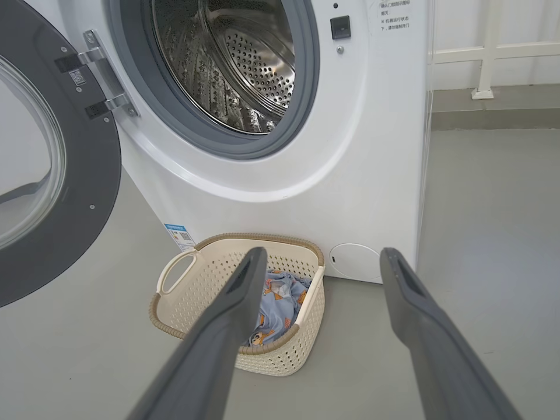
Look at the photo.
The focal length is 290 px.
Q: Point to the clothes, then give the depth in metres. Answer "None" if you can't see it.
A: (282, 297), 0.504 m
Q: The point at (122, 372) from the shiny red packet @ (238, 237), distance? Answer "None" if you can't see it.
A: None
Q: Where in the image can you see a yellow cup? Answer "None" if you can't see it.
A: None
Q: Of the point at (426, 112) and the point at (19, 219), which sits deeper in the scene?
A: The more distant is the point at (19, 219).
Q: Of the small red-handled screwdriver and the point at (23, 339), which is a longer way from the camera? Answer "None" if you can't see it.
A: None
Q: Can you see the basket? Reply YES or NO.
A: YES.
